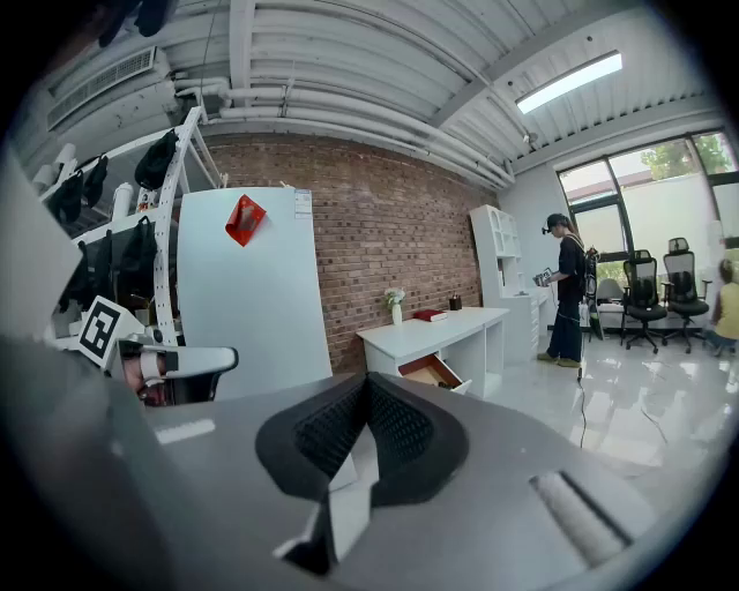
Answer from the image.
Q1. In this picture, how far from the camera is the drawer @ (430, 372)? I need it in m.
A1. 1.014 meters.

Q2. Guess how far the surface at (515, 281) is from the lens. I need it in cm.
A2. 215.5 centimeters.

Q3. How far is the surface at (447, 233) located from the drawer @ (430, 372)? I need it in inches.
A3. 60.7 inches.

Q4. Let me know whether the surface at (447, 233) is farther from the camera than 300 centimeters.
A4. No.

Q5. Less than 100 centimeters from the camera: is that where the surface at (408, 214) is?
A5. No.

